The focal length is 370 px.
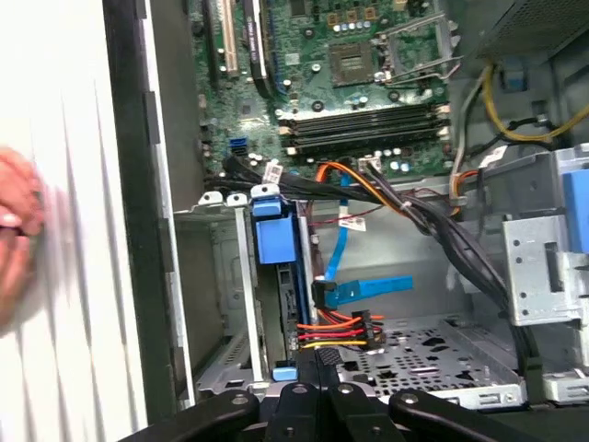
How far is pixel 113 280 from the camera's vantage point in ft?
1.287

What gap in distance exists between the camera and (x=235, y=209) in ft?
0.748

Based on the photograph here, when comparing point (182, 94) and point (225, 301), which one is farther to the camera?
point (225, 301)

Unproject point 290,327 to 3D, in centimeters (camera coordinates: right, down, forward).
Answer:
(-0.1, 6.0, 21.4)

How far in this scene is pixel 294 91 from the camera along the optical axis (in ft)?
1.190

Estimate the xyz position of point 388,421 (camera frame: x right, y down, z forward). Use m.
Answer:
(0.025, 0.050, 0.093)

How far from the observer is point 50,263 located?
39.7 centimetres

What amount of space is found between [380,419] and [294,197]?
222 mm

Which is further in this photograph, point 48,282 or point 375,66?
point 48,282

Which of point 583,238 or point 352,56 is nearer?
point 583,238

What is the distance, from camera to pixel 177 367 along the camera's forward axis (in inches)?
8.35

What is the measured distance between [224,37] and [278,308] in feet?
0.923

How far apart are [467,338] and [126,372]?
0.341 meters

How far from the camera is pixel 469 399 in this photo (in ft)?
0.659

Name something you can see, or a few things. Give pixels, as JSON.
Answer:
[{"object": "power wire plug", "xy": [370, 330]}]

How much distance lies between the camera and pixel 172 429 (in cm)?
9.4

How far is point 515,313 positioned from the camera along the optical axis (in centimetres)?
20.8

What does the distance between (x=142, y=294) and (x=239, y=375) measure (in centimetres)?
8.7
